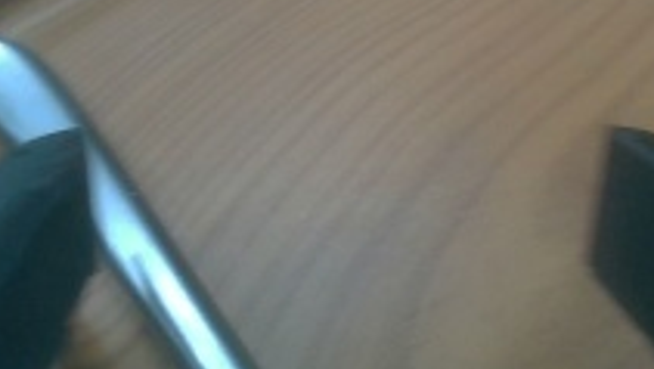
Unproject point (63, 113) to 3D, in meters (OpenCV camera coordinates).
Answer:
(-0.054, -0.015, 0.134)

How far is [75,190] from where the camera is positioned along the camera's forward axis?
8.5 centimetres

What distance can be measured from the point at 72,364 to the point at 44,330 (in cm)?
4.4

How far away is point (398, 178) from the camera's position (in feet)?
0.45

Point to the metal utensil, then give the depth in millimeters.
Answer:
(141, 265), 123 millimeters

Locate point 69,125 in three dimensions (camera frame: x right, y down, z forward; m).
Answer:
(-0.052, -0.012, 0.132)

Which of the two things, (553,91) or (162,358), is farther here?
(553,91)

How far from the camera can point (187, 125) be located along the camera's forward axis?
0.14m

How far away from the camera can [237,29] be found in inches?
5.87

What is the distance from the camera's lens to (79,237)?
86 mm

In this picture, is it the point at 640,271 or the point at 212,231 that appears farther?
the point at 212,231

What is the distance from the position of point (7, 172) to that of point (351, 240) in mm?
70

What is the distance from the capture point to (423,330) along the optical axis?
127 mm

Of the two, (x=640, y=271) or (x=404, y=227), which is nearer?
(x=640, y=271)

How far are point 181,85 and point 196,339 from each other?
0.06 metres

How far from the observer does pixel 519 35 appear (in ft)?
0.51

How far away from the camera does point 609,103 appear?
0.489ft

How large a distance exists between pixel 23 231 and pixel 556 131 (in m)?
0.11
